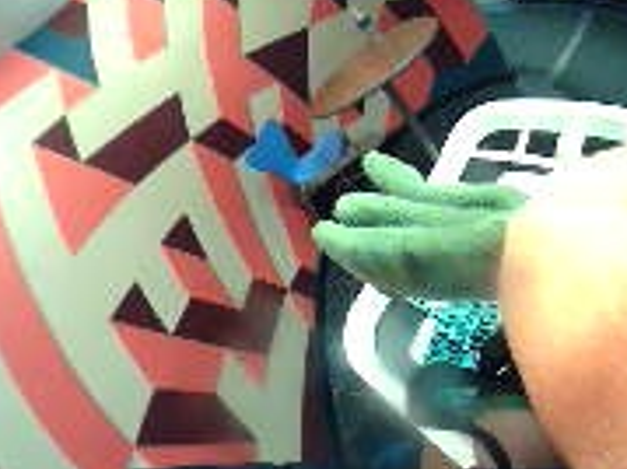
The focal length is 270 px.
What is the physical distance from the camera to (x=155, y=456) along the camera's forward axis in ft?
2.197

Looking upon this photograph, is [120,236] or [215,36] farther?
[215,36]

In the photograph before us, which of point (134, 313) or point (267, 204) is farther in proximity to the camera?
point (267, 204)

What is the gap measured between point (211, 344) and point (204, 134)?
138.9 centimetres

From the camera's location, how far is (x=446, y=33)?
1.847 meters

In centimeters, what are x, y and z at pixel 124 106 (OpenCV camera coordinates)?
(-114.5, -80.8, 138.0)

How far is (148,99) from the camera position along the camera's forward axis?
1.489 m

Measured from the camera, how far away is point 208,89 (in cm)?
175.3

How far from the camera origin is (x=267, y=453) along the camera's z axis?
3.181ft

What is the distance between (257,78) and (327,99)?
3.188 ft

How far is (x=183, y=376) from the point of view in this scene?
0.986m

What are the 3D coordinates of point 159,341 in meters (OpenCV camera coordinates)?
(-0.668, 0.445, 1.015)

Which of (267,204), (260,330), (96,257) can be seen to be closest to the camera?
(96,257)

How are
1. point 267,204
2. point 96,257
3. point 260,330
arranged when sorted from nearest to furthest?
point 96,257 < point 260,330 < point 267,204

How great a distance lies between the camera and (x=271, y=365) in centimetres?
136.9

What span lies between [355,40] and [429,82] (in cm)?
76.1

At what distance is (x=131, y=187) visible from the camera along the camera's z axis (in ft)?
4.344

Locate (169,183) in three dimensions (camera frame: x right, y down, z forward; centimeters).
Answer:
(-85.6, -31.9, 151.8)

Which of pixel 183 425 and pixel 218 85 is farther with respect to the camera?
pixel 218 85

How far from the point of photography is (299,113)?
2151mm

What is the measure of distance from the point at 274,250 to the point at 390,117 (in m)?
1.672

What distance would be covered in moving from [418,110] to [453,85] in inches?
16.32

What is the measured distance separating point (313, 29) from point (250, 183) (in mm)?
1338
